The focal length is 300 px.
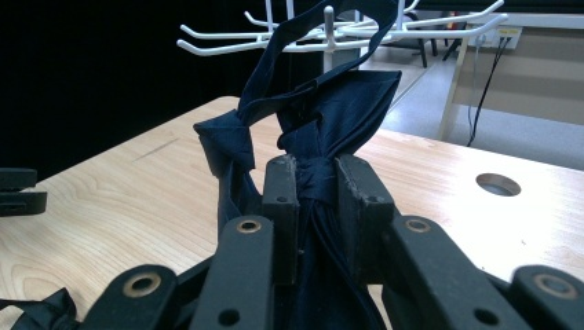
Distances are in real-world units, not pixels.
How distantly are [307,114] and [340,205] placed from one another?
0.152 feet

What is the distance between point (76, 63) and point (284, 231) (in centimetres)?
118.8

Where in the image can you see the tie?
[345, 112]

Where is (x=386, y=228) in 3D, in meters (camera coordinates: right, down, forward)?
(0.023, 0.016, 0.074)

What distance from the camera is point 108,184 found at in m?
0.414

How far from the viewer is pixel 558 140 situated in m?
1.744

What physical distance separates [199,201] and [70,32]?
3.057ft

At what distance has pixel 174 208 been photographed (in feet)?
1.208

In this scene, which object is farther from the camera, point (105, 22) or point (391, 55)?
point (391, 55)

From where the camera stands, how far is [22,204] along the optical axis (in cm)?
29.7

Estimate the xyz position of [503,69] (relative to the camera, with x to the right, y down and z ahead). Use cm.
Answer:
(88.7, -39.9, 124.1)

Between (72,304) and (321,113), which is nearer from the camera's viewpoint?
(321,113)

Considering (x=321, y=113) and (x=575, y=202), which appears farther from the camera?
(x=575, y=202)

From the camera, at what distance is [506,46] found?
1.196m

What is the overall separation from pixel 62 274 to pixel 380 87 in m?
0.343

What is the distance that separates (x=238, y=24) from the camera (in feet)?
4.624

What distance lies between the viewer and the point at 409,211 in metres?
0.348

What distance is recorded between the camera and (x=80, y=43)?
0.967 meters
